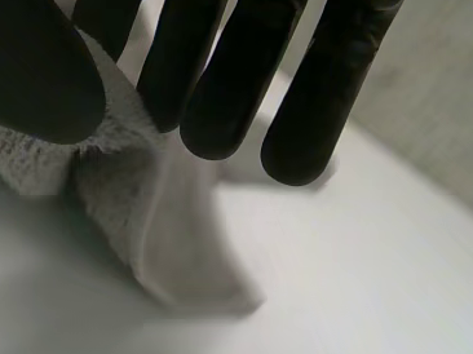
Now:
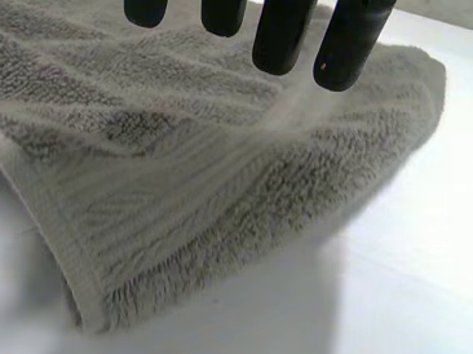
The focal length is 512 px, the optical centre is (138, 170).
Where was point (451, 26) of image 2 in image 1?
out of view
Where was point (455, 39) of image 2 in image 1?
out of view
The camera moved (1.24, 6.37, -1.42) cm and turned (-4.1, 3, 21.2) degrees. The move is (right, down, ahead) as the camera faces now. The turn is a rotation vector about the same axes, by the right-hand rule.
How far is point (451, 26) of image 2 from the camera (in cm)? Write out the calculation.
In image 1: out of view, so can't triangulate
Depth ≈ 60.4 cm
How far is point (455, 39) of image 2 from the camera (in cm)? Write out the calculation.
In image 1: out of view, so can't triangulate
Depth ≈ 57.1 cm
